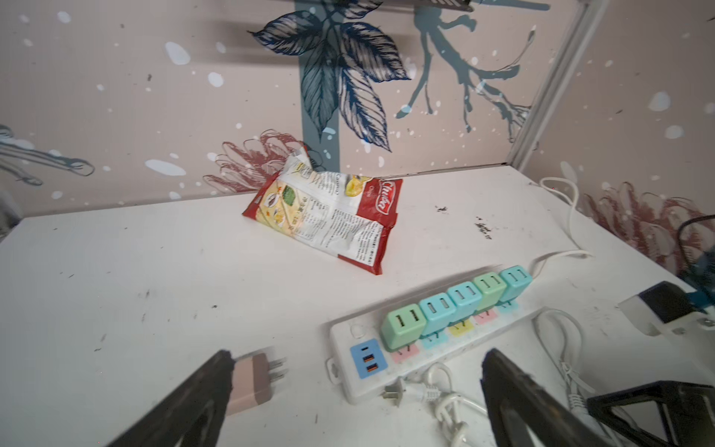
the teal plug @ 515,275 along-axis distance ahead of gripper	0.20 meters
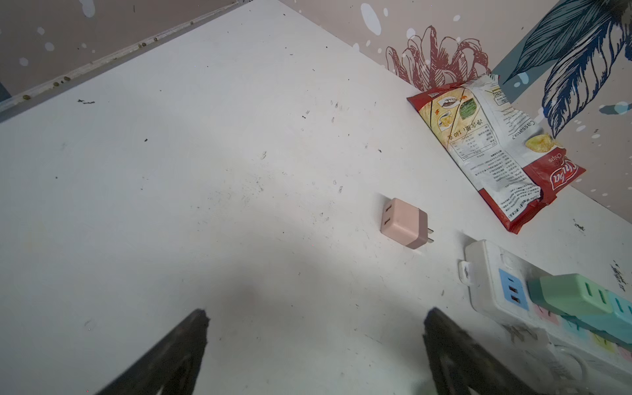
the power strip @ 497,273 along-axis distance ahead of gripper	0.12 meters
